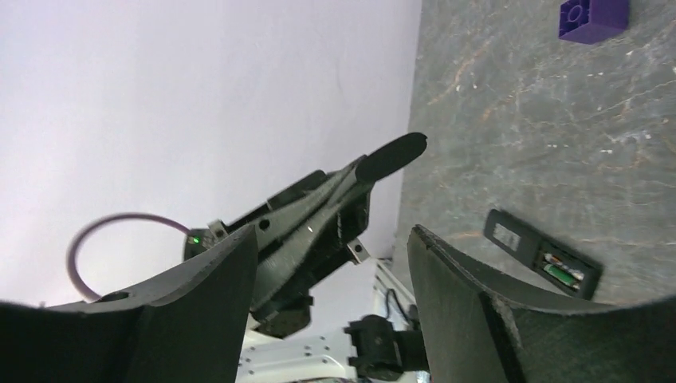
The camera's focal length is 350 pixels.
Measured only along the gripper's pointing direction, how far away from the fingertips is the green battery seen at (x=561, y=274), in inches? The green battery seen at (x=561, y=274) is 2.6 inches ahead.
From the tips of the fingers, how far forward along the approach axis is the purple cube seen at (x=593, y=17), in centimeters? 21.3 centimeters forward.
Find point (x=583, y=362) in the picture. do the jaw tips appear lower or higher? In the picture, the jaw tips appear higher than point (x=583, y=362).
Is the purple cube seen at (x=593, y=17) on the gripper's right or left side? Right, I think.
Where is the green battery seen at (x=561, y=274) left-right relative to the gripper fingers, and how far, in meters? 0.221 meters right, roughly.
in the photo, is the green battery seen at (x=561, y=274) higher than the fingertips No.
